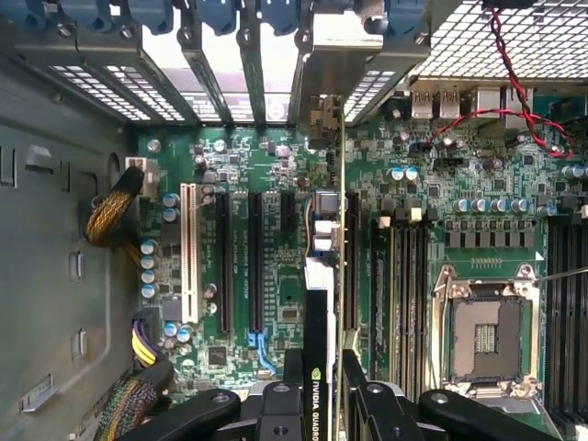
Guess how far the spot at pixel (141,389) is from the lens. Give it in cm.
16.5

Work out whether the spot at pixel (288,95) or the spot at pixel (184,176) is the more distant one.
spot at pixel (184,176)

How far apart, point to point, are the spot at pixel (288,95) and the spot at pixel (139,66)? Give it in cm.
6.9

Say the depth of the spot at pixel (139,66). Give it in cm.
13.5

Under 30 centimetres from the camera, the spot at pixel (247,41)?
Yep.

Has the spot at pixel (539,276) got more than 17 centimetres of space between it and the camera?
Yep.

Need depth of the spot at pixel (399,383) from the camera. Give it in cm.
24.3

